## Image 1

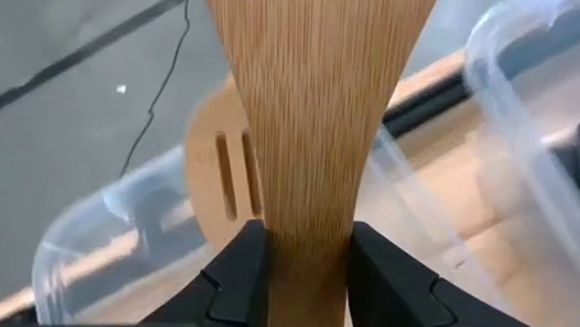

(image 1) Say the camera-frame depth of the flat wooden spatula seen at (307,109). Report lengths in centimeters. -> Roughly 8.2 centimeters from the viewpoint.
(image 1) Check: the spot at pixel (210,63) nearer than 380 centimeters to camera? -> yes
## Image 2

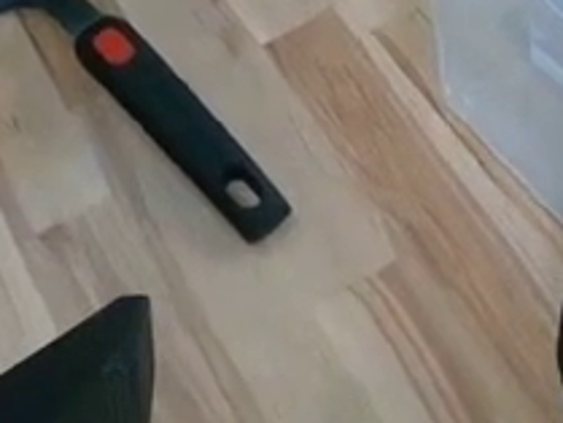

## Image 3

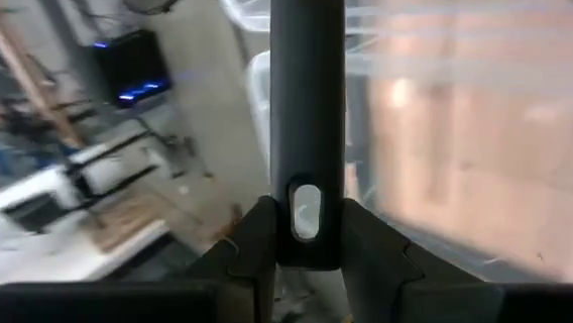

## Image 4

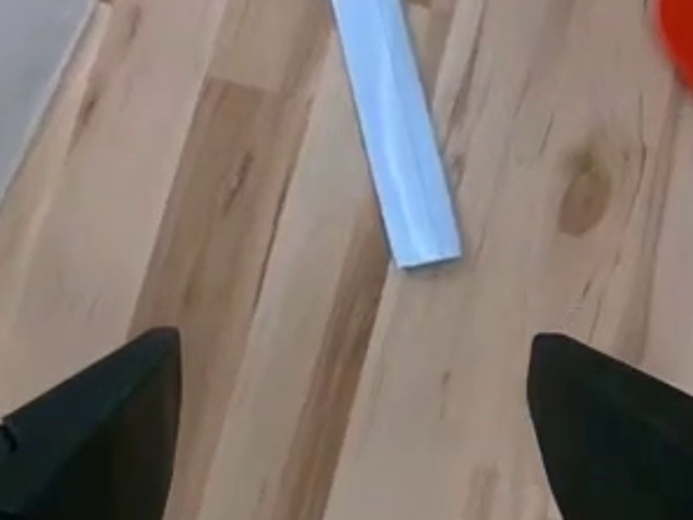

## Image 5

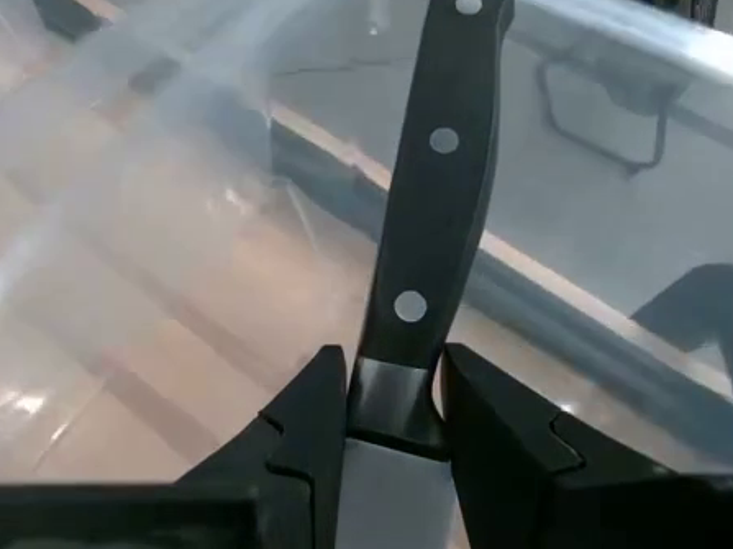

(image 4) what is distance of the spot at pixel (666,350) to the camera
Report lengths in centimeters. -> Around 29.4 centimeters.
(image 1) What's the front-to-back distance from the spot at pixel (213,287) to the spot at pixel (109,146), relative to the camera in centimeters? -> That's about 144.6 centimeters.
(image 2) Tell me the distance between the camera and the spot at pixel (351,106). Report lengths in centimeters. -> The spot at pixel (351,106) sits about 37.6 centimeters away.
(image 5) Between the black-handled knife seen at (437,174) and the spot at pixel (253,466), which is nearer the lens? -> The spot at pixel (253,466) sits closer.
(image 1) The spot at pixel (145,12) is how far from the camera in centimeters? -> Its depth is about 175.3 centimeters.
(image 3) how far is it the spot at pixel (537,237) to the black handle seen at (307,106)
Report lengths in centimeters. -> 35.4 centimeters or so.
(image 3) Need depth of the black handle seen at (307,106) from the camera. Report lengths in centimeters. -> 9.4 centimeters from the camera.
